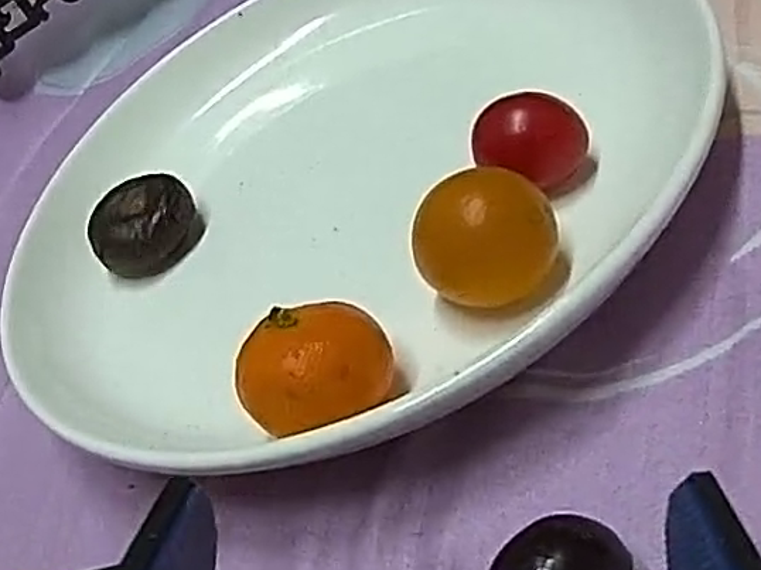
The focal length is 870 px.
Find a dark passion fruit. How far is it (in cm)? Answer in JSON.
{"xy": [144, 225], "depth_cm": 29.2}
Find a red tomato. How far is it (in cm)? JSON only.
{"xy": [531, 140], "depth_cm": 24.1}
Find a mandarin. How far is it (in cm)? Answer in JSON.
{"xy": [314, 369], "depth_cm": 19.9}
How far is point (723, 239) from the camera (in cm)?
22.6
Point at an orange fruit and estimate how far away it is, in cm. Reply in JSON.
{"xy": [484, 235], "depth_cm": 21.2}
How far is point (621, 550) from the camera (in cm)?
16.2
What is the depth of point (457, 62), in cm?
32.4
